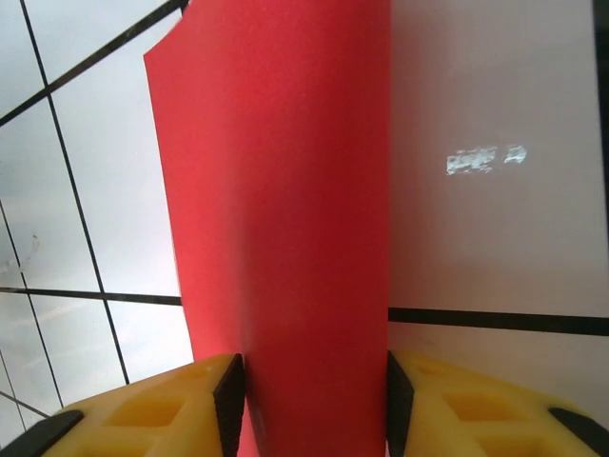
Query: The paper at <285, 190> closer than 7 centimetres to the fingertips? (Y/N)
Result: Y
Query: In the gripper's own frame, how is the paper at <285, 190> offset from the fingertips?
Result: 0.6 centimetres to the left, 4.5 centimetres up, 0.6 centimetres forward
